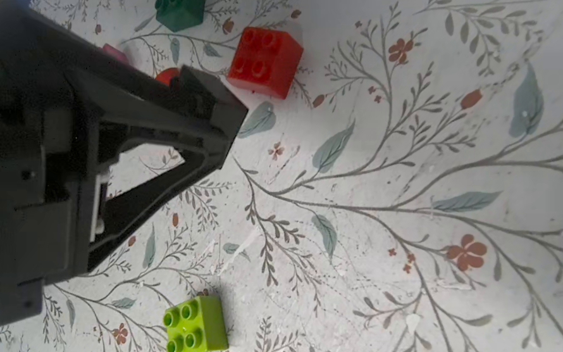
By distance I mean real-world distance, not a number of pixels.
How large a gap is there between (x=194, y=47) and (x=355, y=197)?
0.598ft

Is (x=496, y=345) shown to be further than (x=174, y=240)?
No

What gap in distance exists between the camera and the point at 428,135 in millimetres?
219

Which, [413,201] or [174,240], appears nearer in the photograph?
[413,201]

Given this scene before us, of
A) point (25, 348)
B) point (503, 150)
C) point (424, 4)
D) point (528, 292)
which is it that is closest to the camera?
point (528, 292)

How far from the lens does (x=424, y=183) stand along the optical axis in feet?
0.70

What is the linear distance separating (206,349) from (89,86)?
15.5 cm

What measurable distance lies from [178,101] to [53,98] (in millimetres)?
61

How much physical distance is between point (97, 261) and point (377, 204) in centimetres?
13.8

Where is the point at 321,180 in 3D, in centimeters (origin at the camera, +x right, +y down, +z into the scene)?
(2.3, 0.4, 24.8)

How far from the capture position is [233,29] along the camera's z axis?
0.32 m

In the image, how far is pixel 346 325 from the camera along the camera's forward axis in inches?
8.51

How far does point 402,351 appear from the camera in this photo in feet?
0.65

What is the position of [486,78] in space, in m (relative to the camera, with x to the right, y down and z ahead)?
(0.097, -0.041, 0.210)

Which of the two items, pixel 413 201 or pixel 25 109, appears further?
pixel 413 201

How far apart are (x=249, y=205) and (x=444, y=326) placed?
5.32 inches

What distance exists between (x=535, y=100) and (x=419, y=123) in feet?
0.17

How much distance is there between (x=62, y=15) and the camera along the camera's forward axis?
0.48 meters

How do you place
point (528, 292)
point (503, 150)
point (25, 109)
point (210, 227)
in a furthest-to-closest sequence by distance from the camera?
point (210, 227) > point (503, 150) > point (528, 292) > point (25, 109)

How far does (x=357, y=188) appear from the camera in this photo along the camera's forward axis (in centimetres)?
23.4

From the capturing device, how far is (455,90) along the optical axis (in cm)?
21.7

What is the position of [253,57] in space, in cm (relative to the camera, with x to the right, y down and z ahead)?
(-1.7, -6.7, 27.8)

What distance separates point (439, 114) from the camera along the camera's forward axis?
218mm
